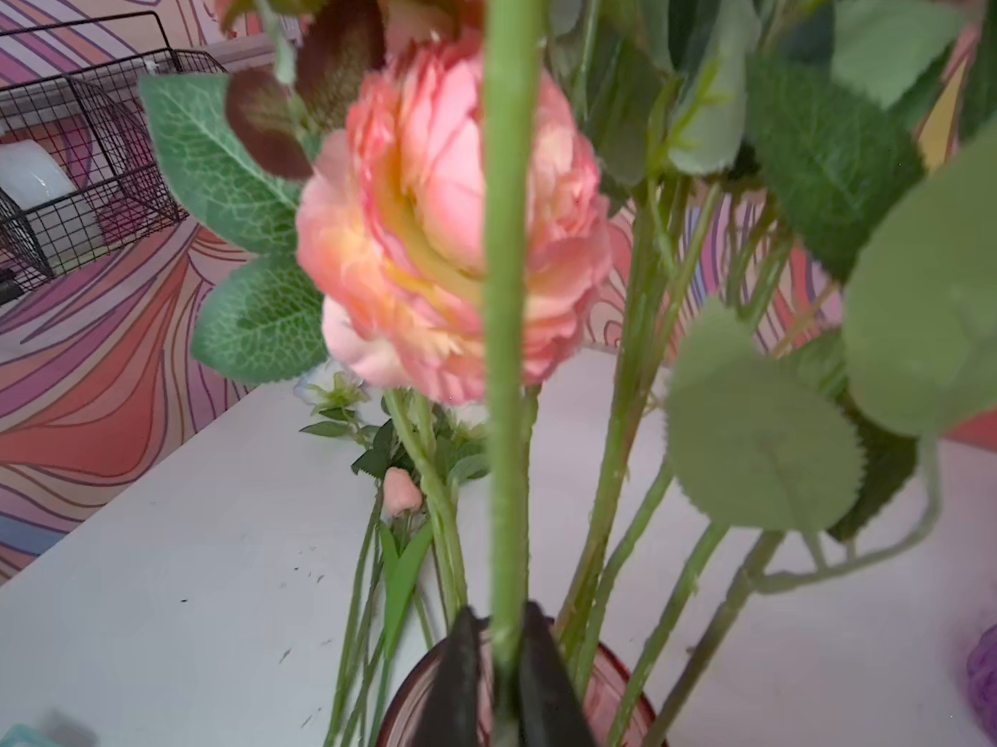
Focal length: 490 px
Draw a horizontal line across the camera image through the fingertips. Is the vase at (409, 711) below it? Yes.
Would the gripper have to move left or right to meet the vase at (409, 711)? Pretty sure it's left.
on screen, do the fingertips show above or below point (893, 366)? The fingertips appear below point (893, 366) in the image.
